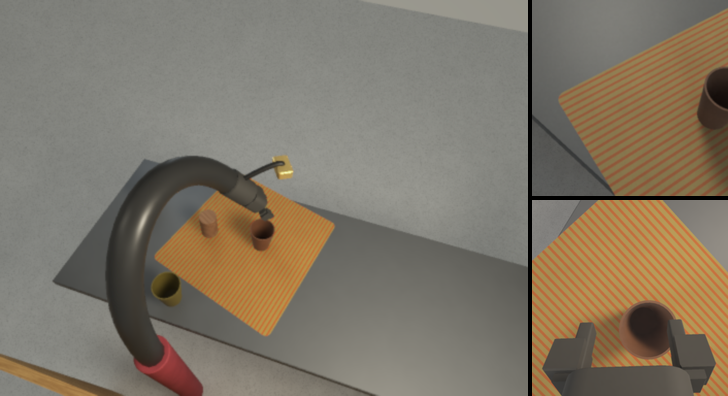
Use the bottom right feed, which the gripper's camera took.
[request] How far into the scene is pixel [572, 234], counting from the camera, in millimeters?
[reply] 317 millimeters
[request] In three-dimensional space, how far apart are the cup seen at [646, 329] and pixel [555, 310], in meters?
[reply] 0.162 meters
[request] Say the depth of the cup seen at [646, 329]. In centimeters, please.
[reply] 31.5 centimeters
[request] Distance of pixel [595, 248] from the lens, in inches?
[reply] 12.5 inches
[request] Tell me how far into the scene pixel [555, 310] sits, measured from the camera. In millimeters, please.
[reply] 318 millimeters
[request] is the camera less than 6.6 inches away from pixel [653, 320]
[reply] Nope
